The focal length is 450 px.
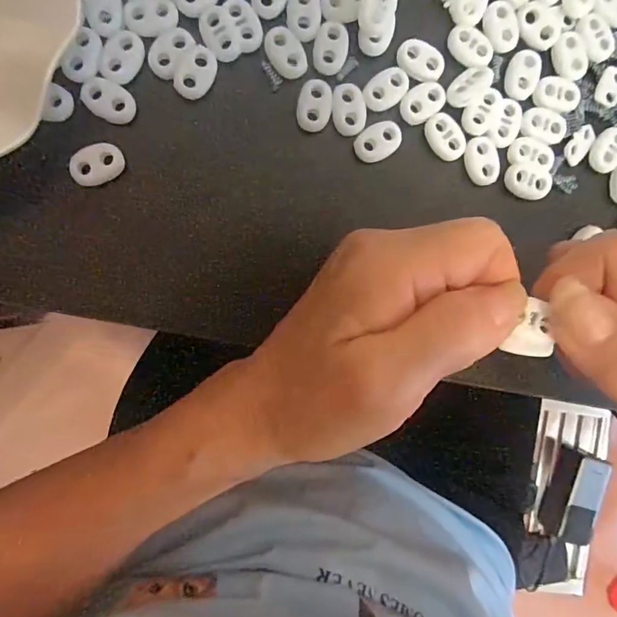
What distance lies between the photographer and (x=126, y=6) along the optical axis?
188 millimetres

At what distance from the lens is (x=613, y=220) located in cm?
22.3

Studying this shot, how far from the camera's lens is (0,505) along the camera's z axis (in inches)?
7.84

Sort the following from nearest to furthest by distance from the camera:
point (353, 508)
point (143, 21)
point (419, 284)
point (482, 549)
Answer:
point (419, 284) → point (143, 21) → point (353, 508) → point (482, 549)

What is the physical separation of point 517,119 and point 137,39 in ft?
0.570

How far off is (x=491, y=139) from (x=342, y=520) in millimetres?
220

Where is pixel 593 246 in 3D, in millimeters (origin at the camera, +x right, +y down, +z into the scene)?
(92, -20, 144)

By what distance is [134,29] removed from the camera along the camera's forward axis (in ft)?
0.620

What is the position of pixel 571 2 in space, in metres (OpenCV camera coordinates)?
(0.125, -0.145, 0.212)

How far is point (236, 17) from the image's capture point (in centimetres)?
19.3

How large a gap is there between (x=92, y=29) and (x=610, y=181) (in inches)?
9.74

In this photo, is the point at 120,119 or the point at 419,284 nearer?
the point at 419,284

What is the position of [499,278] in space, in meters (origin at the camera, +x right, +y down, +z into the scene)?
(0.063, -0.010, 0.147)

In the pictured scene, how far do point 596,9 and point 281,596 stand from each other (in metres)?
0.327

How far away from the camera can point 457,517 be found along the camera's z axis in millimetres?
340

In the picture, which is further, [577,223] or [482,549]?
[482,549]

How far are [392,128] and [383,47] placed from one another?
0.120ft

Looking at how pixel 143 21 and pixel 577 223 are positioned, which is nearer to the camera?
pixel 143 21

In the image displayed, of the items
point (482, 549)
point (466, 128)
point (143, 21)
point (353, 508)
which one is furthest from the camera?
point (482, 549)

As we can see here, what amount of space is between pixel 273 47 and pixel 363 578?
0.900 ft

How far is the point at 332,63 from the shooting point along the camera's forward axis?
0.202m

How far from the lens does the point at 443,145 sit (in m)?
0.208

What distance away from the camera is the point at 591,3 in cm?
21.2
